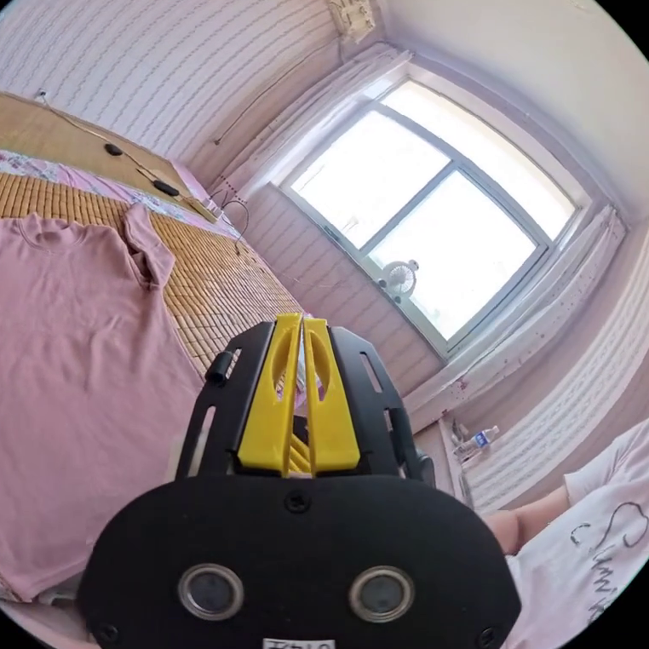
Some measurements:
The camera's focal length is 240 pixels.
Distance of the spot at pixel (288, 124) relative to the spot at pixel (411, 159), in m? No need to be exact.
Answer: Around 1.46m, point to point.
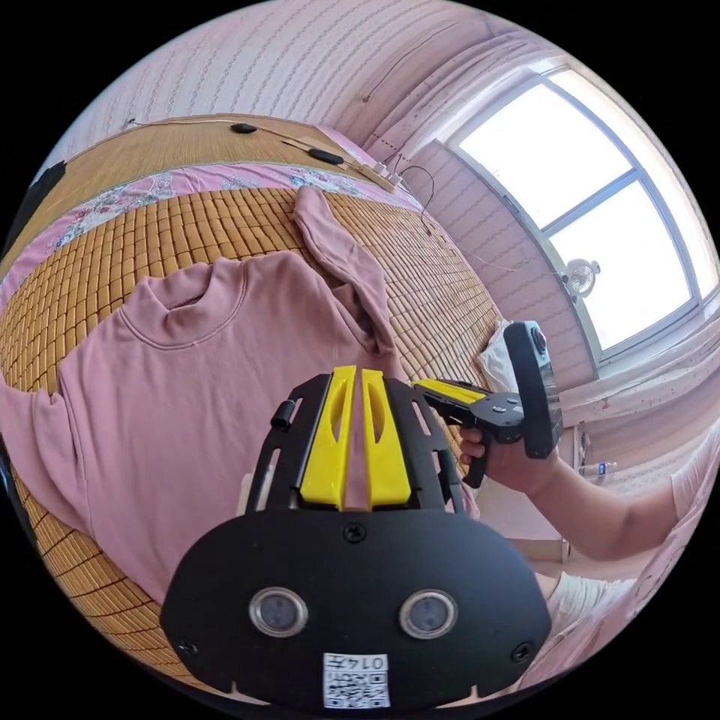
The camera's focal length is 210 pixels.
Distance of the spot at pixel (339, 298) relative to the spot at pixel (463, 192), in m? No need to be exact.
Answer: Around 2.04m, point to point.
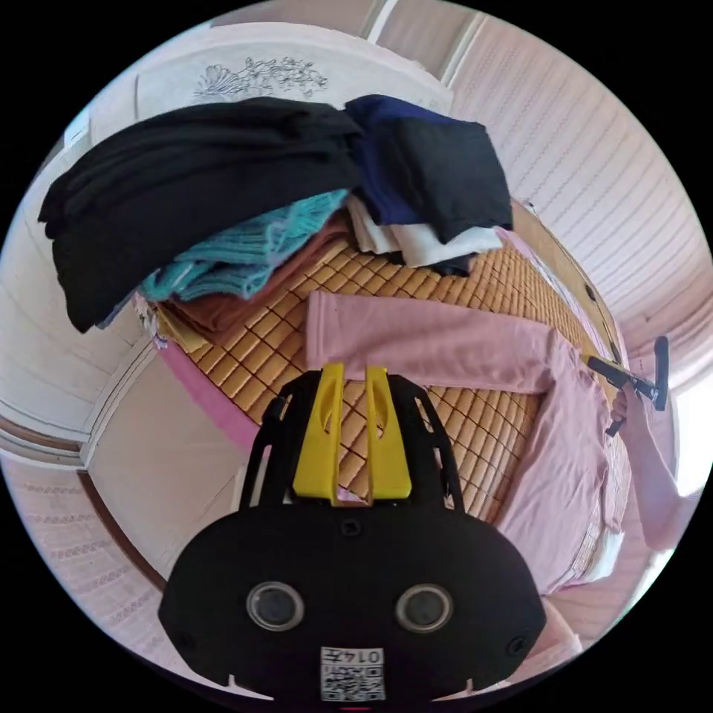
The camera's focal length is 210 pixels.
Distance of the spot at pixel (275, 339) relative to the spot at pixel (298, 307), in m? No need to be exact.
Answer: Around 0.07m, point to point.
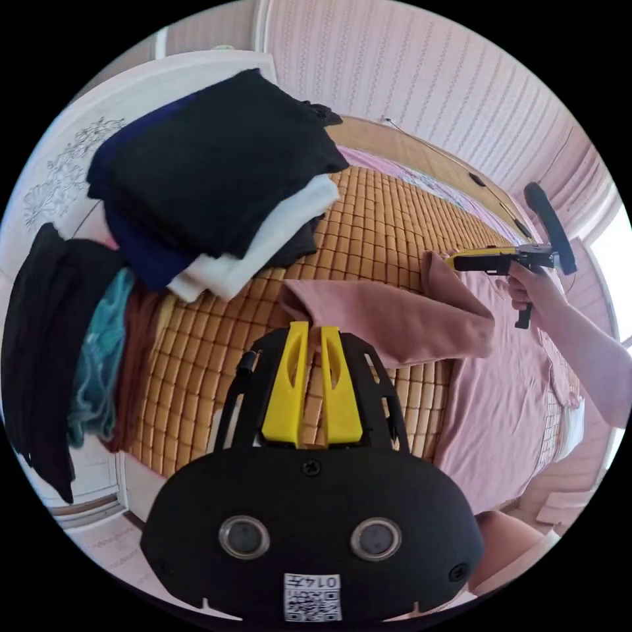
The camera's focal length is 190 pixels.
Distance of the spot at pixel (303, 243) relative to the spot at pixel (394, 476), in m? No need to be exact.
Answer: Around 0.36m, point to point.
